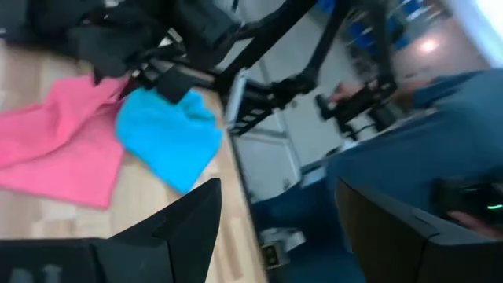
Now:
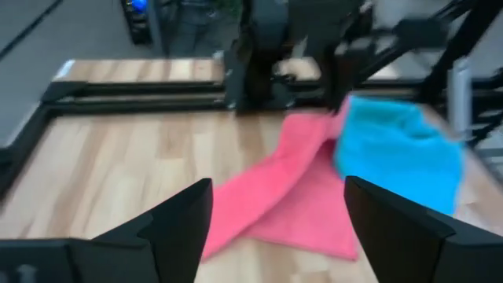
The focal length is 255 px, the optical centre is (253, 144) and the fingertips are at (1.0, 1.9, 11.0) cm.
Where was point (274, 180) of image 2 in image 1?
[36, 132]
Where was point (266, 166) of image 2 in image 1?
[27, 115]
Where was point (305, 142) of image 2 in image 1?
[80, 103]
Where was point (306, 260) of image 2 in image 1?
[54, 208]
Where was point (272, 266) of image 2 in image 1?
[10, 214]
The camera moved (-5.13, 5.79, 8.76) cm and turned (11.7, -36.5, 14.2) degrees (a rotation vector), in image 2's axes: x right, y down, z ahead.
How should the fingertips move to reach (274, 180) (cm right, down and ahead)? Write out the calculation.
Match in image 1: (36, 132)
Lens distortion: small
Corrected for the turn = (36, 132) rotated by (-11.7, 36.5, -14.2) degrees = (241, 207)
Shift in x = 241 - 274 = -33 px
Pixels from centre = 241 - 253 = -12 px
Depth = (focal length * move right - pixels from centre * move ahead) / shift = (255 * (-5.13) - (-12) * 8.76) / (-33) = (-1308.15 - (-105.12)) / (-33) = -1203.03 / (-33) = 36.5 cm
Right of the camera = (x - centre x) * depth / focal length = (274 - 253) * 36.5 / 255 = 3.0 cm
Down from the camera = (y - centre y) * depth / focal length = (180 - 144) * 36.5 / 255 = 5.2 cm
Offset = (right, down, depth) - fingertips = (3.0, 5.2, 36.5) - (1.0, 1.9, 11.0) = (2.0, 3.3, 25.5) cm
Would closing now pinch that exact spot? no
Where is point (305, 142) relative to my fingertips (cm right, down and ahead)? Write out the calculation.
Match in image 1: (80, 103)
Lens distortion: small
Corrected for the turn = (80, 103) rotated by (-11.7, 36.5, -14.2) degrees = (265, 177)
Shift in x = 265 - 305 = -40 px
Pixels from centre = 265 - 253 = 12 px
Depth = (focal length * move right - pixels from centre * move ahead) / shift = (255 * (-5.13) - 12 * 8.76) / (-40) = (-1308.15 - 105.12) / (-40) = -1413.27 / (-40) = 35.3 cm
Right of the camera = (x - centre x) * depth / focal length = (305 - 253) * 35.3 / 255 = 7.2 cm
Down from the camera = (y - centre y) * depth / focal length = (142 - 144) * 35.3 / 255 = -0.3 cm
Offset = (right, down, depth) - fingertips = (7.2, -0.3, 35.3) - (1.0, 1.9, 11.0) = (6.2, -2.2, 24.3) cm
Would closing now pinch that exact spot? no
